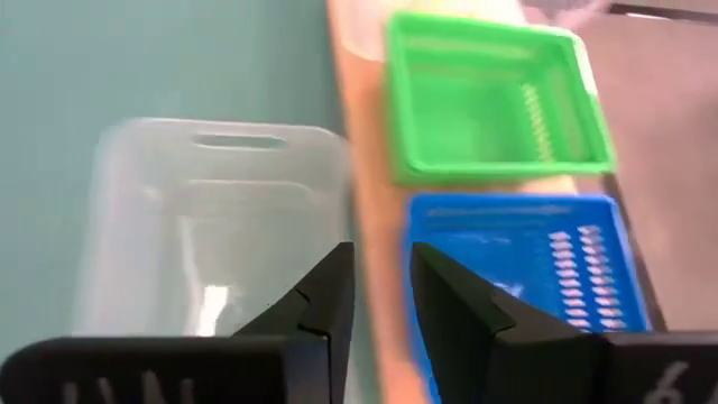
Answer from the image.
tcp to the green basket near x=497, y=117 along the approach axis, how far About 22.5 centimetres, forward only.
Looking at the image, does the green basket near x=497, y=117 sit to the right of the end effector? Yes
